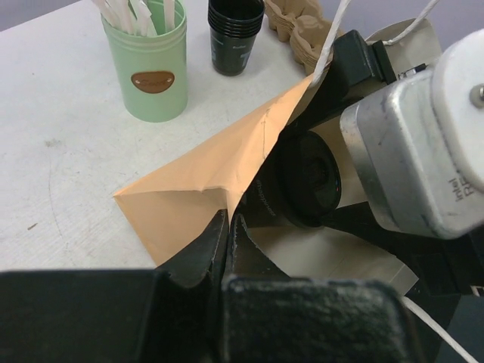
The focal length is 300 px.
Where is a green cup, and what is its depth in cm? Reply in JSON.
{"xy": [150, 64], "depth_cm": 38.3}
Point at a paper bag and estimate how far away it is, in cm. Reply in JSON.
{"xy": [210, 175], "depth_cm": 14.9}
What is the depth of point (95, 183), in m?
0.418
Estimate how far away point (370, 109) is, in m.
0.079
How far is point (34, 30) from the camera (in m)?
0.534
